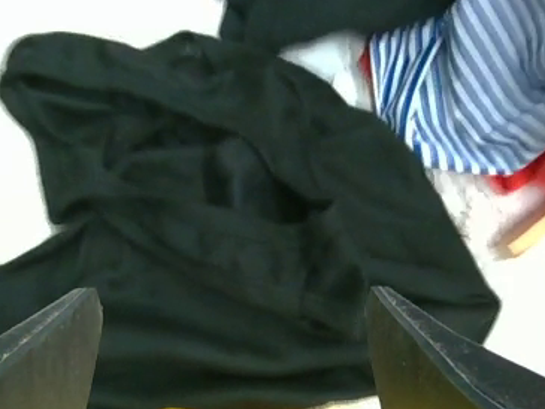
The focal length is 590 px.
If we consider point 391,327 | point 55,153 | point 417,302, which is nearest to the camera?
point 391,327

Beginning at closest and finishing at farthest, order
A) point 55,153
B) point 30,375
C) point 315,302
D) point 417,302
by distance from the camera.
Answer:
point 30,375
point 315,302
point 55,153
point 417,302

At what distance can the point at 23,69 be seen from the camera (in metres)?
0.350

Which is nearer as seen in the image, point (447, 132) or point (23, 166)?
point (23, 166)

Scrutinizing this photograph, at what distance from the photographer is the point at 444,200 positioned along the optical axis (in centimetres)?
43.1

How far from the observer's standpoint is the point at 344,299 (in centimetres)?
31.5

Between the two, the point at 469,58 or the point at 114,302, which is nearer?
the point at 114,302

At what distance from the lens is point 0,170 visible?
35.9 centimetres

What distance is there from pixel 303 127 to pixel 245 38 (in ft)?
0.248

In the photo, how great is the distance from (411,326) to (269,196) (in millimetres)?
227

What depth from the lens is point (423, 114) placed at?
406mm

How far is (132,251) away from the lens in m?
0.341

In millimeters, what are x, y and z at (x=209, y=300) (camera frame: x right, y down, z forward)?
(-37, 57, 341)

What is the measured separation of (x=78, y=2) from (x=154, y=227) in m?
0.176

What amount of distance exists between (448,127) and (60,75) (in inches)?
10.02

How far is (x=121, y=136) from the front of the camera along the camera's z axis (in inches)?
14.16

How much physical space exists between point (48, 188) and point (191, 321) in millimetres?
118

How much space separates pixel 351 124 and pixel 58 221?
0.195 m

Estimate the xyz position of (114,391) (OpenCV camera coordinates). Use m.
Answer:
(-0.091, 0.107, 0.328)

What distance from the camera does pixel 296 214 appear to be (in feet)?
1.092

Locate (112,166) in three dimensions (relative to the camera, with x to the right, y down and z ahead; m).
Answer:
(-0.093, -0.022, 0.341)

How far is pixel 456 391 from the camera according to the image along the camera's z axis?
8.3 centimetres

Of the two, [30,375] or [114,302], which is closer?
[30,375]
